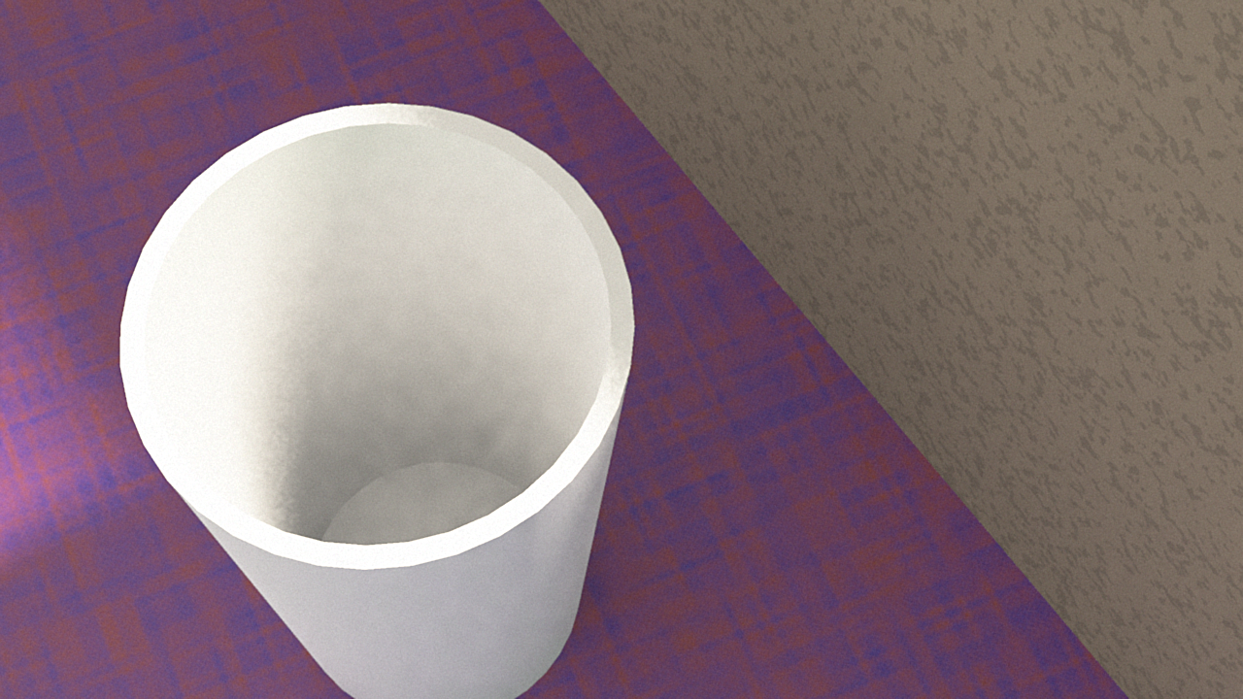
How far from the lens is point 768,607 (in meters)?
0.419

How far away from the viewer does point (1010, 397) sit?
38.1 centimetres

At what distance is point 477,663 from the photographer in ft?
1.238

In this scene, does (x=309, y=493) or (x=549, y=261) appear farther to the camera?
(x=309, y=493)

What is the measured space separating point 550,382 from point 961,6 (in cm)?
9.5

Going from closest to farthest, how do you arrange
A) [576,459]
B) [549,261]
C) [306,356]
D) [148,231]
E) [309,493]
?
1. [576,459]
2. [549,261]
3. [306,356]
4. [309,493]
5. [148,231]

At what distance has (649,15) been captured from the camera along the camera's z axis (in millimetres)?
421

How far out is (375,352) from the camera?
1.290ft

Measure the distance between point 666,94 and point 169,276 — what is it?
124mm

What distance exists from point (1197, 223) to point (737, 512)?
142mm

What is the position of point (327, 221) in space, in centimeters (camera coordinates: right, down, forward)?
(-4.1, -1.8, 36.1)

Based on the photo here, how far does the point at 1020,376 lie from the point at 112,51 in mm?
186

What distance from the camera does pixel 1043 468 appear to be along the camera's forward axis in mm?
386

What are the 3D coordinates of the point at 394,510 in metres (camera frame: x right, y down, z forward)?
(-0.037, 0.026, 0.423)

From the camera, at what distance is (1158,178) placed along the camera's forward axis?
0.301 meters

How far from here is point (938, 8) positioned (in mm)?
326

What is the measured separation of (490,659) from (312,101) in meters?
0.127

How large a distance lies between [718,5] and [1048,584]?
108 mm

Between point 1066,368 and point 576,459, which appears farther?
point 1066,368

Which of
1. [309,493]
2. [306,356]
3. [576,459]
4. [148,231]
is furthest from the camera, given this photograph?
[148,231]

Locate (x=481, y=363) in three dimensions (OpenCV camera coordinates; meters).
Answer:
(-0.022, 0.002, 0.395)

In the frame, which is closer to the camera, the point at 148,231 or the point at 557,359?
the point at 557,359

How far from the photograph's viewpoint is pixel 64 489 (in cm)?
42.9
